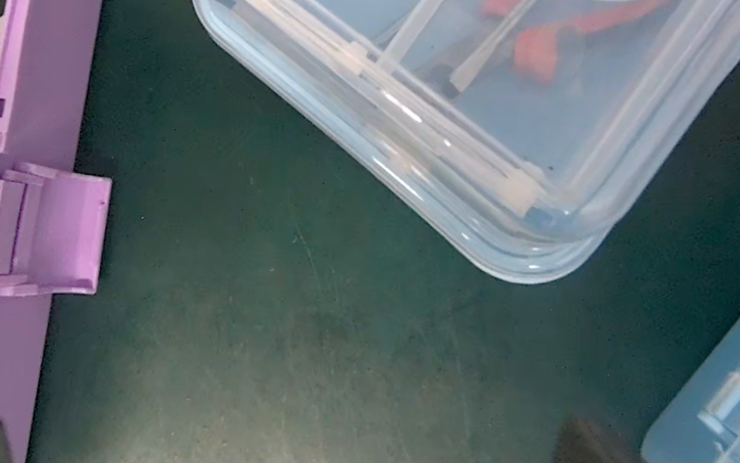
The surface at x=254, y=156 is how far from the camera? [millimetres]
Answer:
About 276 mm.
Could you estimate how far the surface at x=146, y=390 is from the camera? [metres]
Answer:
I'd say 0.272 m.
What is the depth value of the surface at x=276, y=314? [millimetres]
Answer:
The camera is 273 mm from the surface at x=276, y=314.
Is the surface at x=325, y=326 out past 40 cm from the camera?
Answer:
No.
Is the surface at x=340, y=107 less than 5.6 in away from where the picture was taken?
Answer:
No.
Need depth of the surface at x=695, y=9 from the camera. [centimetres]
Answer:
I'd estimate 16.1 cm.
